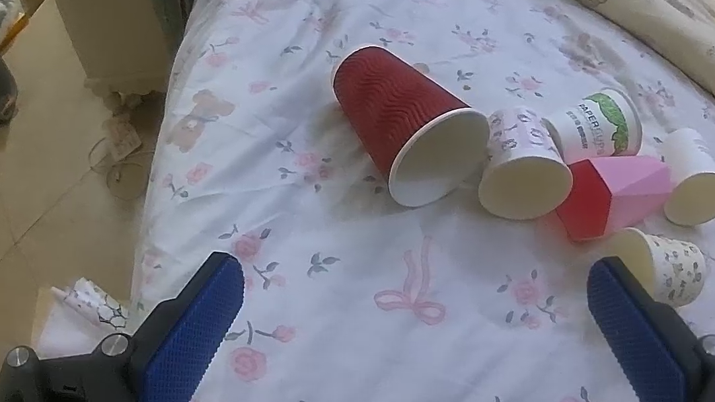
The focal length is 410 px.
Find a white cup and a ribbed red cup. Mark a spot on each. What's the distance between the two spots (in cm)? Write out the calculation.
White cup: pixel (527, 178), depth ≈ 28.5 cm
Ribbed red cup: pixel (395, 109), depth ≈ 27.6 cm
Difference in the image plane ≈ 10.6 cm
Depth difference = 28.5 − 27.6 = 0.9 cm
Total distance = √(difference in the image plane² + depth difference²) = √(10.6² + 0.9²) = 10.6 cm
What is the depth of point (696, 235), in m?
0.326
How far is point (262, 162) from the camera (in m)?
0.296
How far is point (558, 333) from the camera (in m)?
0.255
